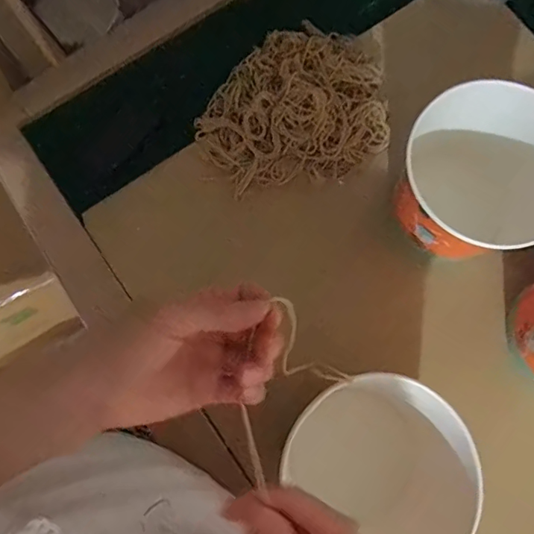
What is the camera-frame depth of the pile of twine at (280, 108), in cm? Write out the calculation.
Edges: (194, 125), (389, 125)
Real size across the view ≈ 22.6 cm
Size in pixels = 389 − 194 = 195 px
Focal length ≈ 490 px
Distance = focal length × real size / size in pixels = 490 × 22.6 / 195 = 56.8 cm
